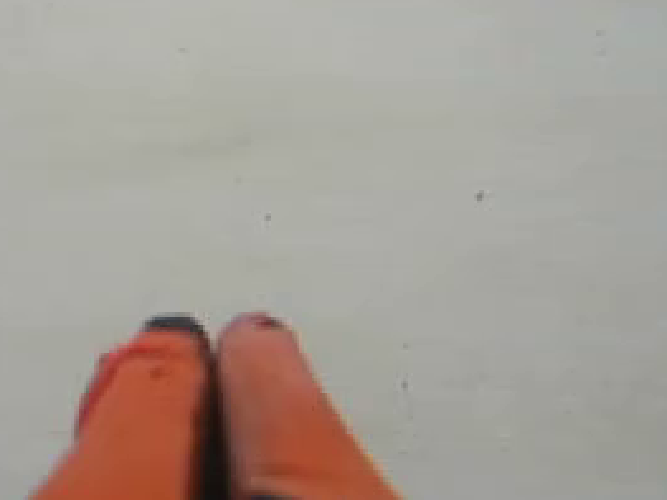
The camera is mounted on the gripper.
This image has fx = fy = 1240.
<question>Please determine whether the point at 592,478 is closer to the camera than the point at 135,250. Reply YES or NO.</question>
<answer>YES</answer>
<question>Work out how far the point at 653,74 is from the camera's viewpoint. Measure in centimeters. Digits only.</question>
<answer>58.9</answer>
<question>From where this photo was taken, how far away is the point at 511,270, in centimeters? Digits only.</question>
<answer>46.6</answer>
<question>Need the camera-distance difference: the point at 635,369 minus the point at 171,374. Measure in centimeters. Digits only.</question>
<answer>32.6</answer>
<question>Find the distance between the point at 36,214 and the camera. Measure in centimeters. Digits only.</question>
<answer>47.5</answer>
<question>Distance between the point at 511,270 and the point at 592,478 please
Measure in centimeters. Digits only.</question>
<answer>9.6</answer>
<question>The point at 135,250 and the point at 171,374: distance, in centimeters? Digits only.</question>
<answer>36.4</answer>
